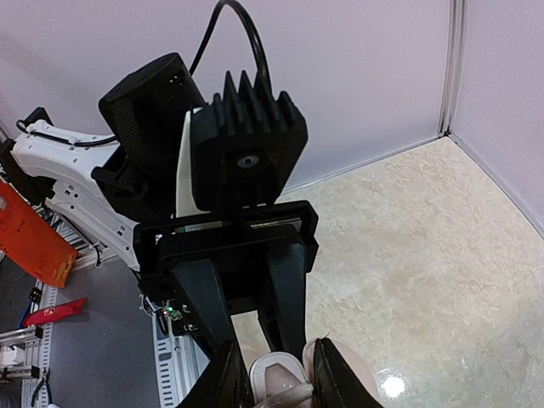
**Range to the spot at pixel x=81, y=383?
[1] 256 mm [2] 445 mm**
[2]

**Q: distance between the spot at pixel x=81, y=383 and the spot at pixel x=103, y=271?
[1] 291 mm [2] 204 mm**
[1]

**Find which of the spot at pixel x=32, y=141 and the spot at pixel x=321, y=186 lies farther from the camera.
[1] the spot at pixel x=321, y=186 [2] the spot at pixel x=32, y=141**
[1]

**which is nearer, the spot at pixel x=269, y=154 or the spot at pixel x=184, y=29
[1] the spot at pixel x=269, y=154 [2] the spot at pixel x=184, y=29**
[1]

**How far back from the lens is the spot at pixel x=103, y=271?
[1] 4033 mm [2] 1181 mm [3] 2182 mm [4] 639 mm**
[4]

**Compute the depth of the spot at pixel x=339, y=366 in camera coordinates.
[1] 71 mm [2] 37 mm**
[1]

